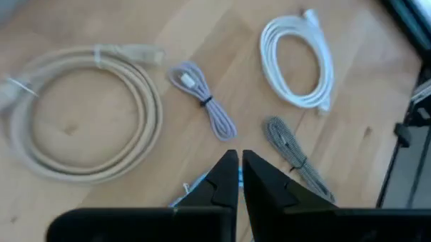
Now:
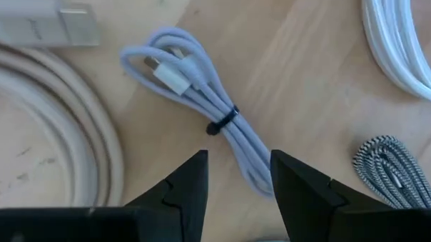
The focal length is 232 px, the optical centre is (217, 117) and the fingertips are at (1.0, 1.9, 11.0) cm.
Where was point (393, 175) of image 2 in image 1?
[281, 136]
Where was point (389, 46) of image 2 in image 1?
[273, 80]
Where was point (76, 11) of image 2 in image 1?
[160, 52]
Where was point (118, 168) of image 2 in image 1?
[162, 115]
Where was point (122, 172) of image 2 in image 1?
[162, 118]
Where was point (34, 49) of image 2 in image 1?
[136, 63]
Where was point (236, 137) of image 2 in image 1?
[212, 107]
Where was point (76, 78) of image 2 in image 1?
[149, 77]
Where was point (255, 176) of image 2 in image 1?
[219, 128]
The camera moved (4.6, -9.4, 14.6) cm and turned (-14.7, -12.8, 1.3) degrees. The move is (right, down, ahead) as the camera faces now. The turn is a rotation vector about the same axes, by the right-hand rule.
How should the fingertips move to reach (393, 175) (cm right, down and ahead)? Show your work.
Same point in image 1: (281, 136)
Lens distortion: small
Without the rotation = (281, 136) rotated by (14.7, 12.8, -1.3) degrees = (343, 72)
Parallax in y = 72 − 175 = -103 px
Pixels from centre = 72 − 117 = -45 px
Depth = (focal length × move down − pixels from centre × move ahead) ÷ parallax = (232 × (-9.4) − (-45) × 14.6) ÷ (-103) = (-2180.8 − (-657)) ÷ (-103) = -1523.8 ÷ (-103) = 14.8 cm
Right of the camera ≈ 11.4 cm
Down from the camera ≈ 3.7 cm
From the fingertips = (right, down, depth) − fingertips = (11.4, 3.7, 14.8) − (1.0, 1.9, 11.0) = (10.4, 1.8, 3.8) cm
Between the fingers? no
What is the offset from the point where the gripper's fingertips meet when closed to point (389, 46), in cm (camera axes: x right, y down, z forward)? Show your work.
Same point in image 1: (273, 80)
Lens distortion: small
Without the rotation = (273, 80) rotated by (14.7, 12.8, -1.3) degrees = (338, 6)
Parallax in x = 338 − 389 = -51 px
Pixels from centre = 338 − 217 = 121 px
Depth = (focal length × move right − pixels from centre × move ahead) ÷ parallax = (232 × 4.6 − 121 × 14.6) ÷ (-51) = (1067.2 − 1766.6) ÷ (-51) = -699.4 ÷ (-51) = 13.7 cm
Right of the camera ≈ 10.3 cm
Down from the camera ≈ -4.3 cm
From the fingertips = (right, down, depth) − fingertips = (10.3, -4.3, 13.7) − (1.0, 1.9, 11.0) = (9.3, -6.2, 2.7) cm
Between the fingers? no
